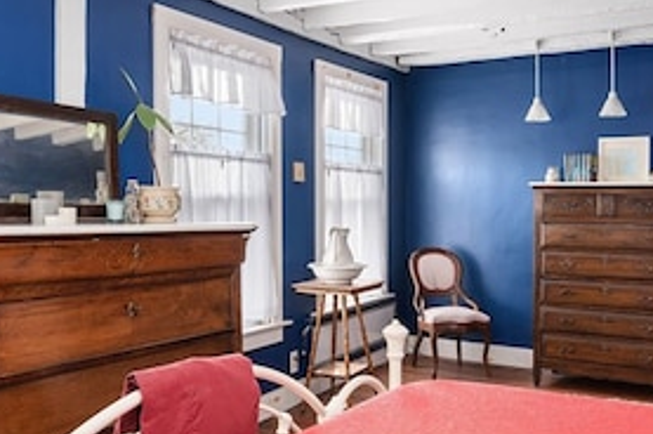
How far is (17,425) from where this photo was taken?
2.39 metres

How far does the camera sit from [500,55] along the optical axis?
5.61 meters

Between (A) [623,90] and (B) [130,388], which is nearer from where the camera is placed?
(B) [130,388]

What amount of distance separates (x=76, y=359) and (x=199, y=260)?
0.67 m

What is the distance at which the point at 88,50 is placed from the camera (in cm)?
339

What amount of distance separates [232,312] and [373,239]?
266 centimetres

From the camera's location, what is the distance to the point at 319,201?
4995 millimetres

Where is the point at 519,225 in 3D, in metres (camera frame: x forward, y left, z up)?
(5.65, -1.55, -0.07)

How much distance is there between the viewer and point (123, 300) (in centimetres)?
273

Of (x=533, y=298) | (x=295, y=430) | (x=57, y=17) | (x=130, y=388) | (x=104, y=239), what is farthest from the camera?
(x=533, y=298)

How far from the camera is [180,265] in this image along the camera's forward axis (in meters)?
2.95

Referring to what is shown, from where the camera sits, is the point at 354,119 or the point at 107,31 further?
the point at 354,119

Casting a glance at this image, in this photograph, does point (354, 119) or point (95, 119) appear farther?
point (354, 119)

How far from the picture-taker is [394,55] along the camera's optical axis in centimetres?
582

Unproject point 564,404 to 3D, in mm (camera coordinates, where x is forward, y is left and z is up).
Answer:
(1928, -653, -512)

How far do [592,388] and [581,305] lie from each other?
647mm

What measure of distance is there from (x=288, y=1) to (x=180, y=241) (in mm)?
1960

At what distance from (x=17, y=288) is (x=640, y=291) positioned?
3741mm

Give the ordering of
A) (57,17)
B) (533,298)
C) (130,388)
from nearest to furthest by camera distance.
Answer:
(130,388) → (57,17) → (533,298)

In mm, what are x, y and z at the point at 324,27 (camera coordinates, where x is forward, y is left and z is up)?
(4883, 4, 1279)

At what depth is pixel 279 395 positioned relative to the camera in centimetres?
441

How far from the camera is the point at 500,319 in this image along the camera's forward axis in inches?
226

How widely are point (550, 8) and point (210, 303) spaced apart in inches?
107
